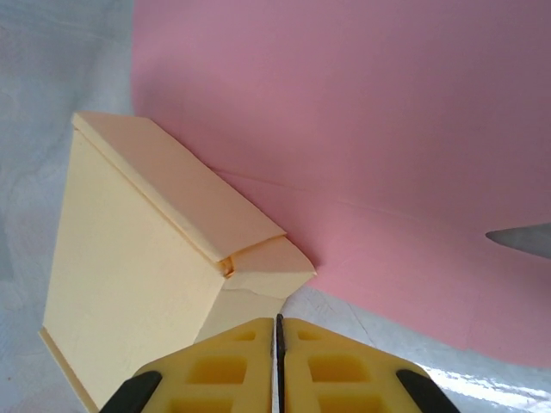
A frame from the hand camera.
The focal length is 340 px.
(1) If someone accidentally deleted half the image and the part of the cream paper box at 167,260 survived, which half went, right or left?
A. right
B. left
Solution: A.
(2) Is the strip of image to the left of the cream paper box at 167,260 narrower than the strip to its right?
A. no
B. yes
Solution: B.
